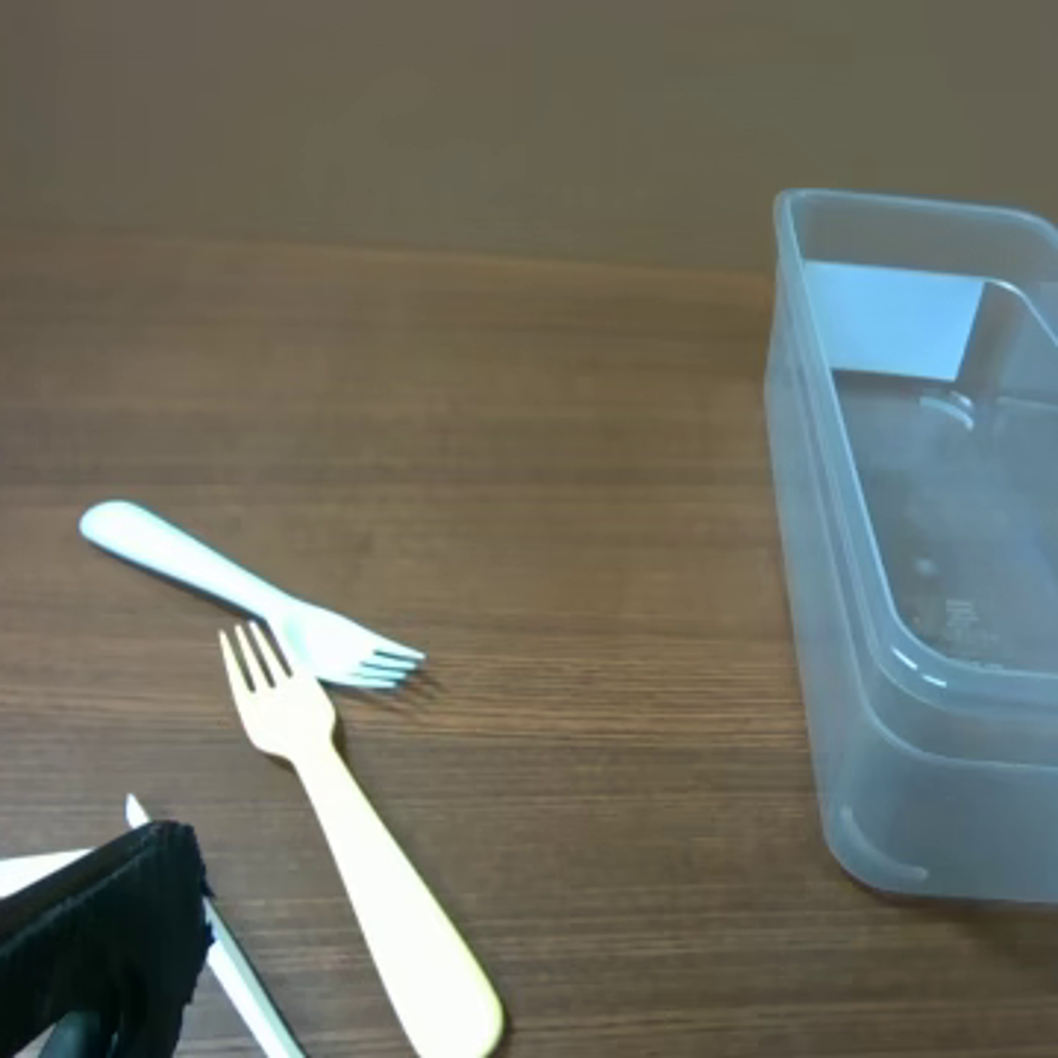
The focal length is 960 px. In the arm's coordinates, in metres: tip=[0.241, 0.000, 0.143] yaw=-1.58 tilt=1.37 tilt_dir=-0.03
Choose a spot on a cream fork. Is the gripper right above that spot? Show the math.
Cream fork: pixel (433, 974)
Where the gripper would land: below the picture
Gap right in the picture ≈ -0.044 m
Gap up in the picture ≈ 0.066 m
Picture right, in the arm's axes = (cos(yaw), sin(yaw)) = (cos(-1.58), sin(-1.58)) = (-0.009, -1.000)
Picture up, in the arm's axes = (-sin(yaw), cos(yaw)) = (1.000, -0.009)
Move = gap right * picture right + gap up * picture up = -0.044 * (-0.009, -1.000) + 0.066 * (1.000, -0.009) = (0.066, 0.043) m
New position = tip + move = (0.241, 0.000) + (0.066, 0.043) = (0.307, 0.043) m
Distance to move = sqrt(0.066^2 + 0.043^2) = 0.079 m
Lined up (within 0.02 m)? 0.079 >= 0.02, so no
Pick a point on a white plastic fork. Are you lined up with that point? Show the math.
White plastic fork: pixel (354, 659)
Where the gripper would land: below the picture
Gap right in the picture ≈ -0.091 m
Gap up in the picture ≈ 0.170 m
Picture right, in the arm's axes = (cos(yaw), sin(yaw)) = (cos(-1.58), sin(-1.58)) = (-0.009, -1.000)
Picture up, in the arm's axes = (-sin(yaw), cos(yaw)) = (1.000, -0.009)
Move = gap right * picture right + gap up * picture up = -0.091 * (-0.009, -1.000) + 0.170 * (1.000, -0.009) = (0.171, 0.089) m
New position = tip + move = (0.241, 0.000) + (0.171, 0.089) = (0.412, 0.089) m
Distance to move = sqrt(0.171^2 + 0.089^2) = 0.193 m
Lined up (within 0.02 m)? 0.193 >= 0.02, so no
